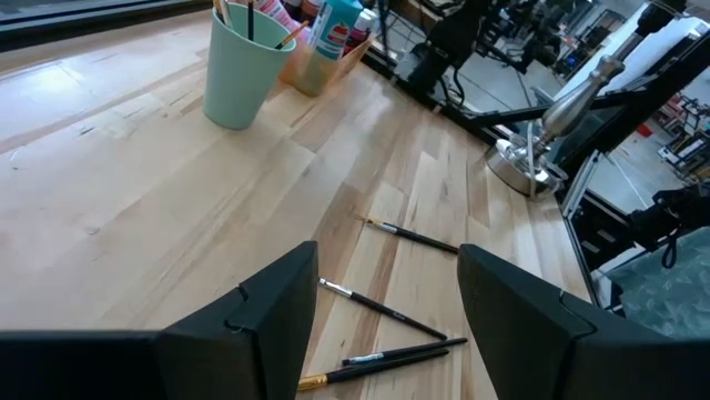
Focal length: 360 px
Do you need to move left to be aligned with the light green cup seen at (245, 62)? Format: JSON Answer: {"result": true}
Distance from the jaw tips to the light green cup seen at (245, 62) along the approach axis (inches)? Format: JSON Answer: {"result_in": 10.3}
